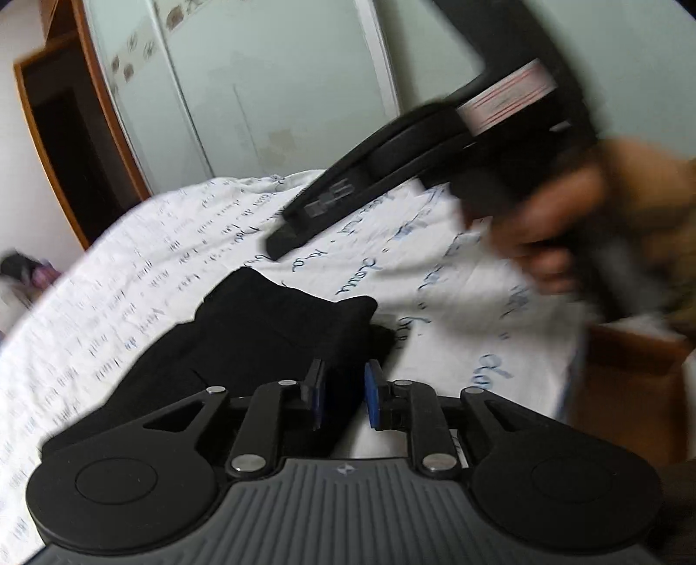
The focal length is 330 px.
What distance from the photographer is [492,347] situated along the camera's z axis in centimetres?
19.4

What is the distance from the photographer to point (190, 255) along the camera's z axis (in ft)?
1.35

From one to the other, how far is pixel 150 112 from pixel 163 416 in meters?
1.51

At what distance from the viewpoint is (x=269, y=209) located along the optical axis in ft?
1.45

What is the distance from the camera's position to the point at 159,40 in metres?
0.76

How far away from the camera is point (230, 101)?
811 mm

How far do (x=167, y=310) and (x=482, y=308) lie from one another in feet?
1.04

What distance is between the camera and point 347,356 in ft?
0.58

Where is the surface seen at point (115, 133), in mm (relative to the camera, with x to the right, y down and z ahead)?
(-1253, -852, 1296)

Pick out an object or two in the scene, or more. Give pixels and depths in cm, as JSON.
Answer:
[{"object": "pale wardrobe", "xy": [270, 87], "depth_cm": 71.9}]

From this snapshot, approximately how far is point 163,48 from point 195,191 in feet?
2.39

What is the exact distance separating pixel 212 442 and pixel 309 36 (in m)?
0.80

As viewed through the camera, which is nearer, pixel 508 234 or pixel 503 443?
pixel 503 443

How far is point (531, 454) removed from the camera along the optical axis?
0.06m

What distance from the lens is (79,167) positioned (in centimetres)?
281.2

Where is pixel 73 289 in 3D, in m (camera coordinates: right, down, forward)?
(-0.550, -0.001, 0.489)

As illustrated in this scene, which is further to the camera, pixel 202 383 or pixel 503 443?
pixel 202 383

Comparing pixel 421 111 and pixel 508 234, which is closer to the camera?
pixel 421 111
